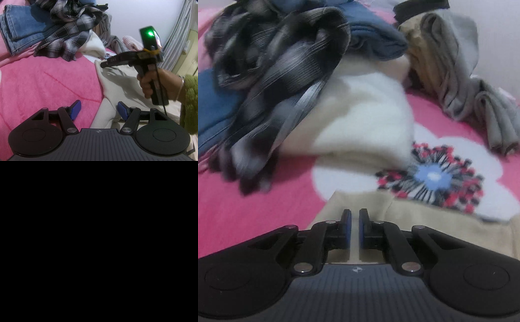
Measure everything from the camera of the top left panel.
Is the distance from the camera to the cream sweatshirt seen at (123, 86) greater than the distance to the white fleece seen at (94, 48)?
No

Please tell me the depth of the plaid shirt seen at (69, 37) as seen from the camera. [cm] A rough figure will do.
23cm

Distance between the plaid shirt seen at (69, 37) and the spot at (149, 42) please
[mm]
203mm

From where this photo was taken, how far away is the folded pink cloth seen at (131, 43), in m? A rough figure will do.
0.65m

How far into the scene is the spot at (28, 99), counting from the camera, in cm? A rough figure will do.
11cm

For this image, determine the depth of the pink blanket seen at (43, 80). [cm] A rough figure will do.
15cm

